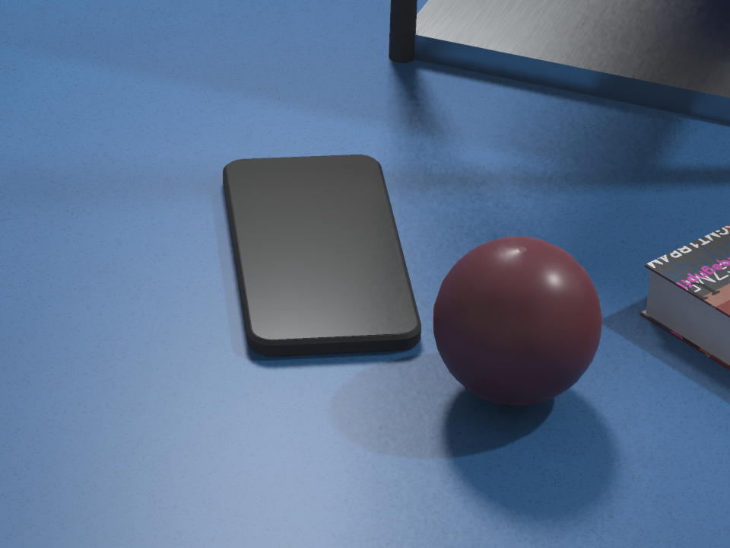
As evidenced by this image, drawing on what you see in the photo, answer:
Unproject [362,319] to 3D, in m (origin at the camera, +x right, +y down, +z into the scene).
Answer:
(-0.001, 0.019, 1.066)

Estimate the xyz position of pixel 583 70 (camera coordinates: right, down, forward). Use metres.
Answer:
(0.105, -0.097, 1.243)

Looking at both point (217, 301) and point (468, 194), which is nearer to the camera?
point (217, 301)

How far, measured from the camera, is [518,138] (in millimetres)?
1211

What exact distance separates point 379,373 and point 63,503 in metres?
0.149

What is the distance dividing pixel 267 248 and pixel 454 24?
21.8 centimetres

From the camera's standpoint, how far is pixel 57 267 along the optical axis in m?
1.108

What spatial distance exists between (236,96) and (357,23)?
0.317 ft

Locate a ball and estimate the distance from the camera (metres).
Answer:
(517, 320), 0.990 metres

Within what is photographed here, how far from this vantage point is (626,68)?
1244mm

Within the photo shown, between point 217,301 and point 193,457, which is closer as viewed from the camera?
point 193,457

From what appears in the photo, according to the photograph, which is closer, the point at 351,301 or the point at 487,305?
the point at 487,305

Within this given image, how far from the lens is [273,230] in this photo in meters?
1.122

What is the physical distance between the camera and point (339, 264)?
3.611ft

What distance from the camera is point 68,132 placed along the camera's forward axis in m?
1.205

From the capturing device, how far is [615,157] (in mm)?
1200

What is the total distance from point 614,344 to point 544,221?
98 millimetres

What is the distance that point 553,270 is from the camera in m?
0.999
